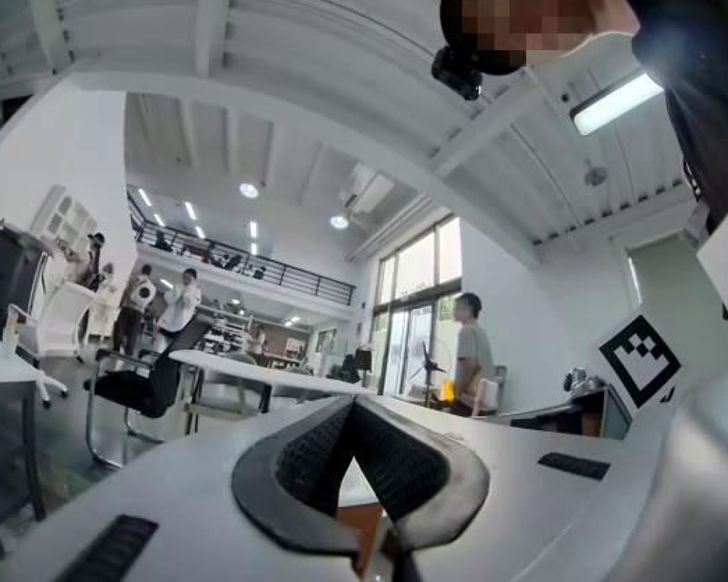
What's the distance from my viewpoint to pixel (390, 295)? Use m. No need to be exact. approximately 5.9 meters
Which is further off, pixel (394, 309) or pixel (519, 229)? pixel (394, 309)
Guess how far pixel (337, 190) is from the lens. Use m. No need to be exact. approximately 5.7 meters
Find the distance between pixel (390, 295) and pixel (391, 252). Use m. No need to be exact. approximately 1.5 meters
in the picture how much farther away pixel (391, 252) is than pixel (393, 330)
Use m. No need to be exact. approximately 1.2 meters
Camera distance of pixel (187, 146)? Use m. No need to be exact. approximately 4.0 meters
